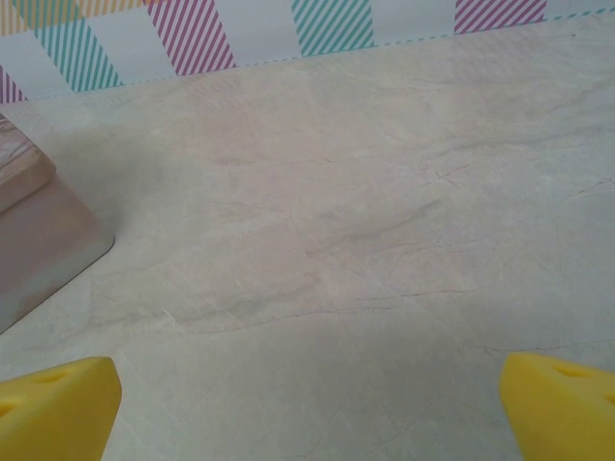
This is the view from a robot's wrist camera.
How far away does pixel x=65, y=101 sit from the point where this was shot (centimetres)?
51.1 cm.
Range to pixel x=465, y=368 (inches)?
7.1 in.
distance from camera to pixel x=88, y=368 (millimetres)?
83 mm.
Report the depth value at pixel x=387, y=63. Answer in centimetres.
38.9 cm.
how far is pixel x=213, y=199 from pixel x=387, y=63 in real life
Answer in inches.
9.1 in.
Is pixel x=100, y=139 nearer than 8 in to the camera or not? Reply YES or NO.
NO.
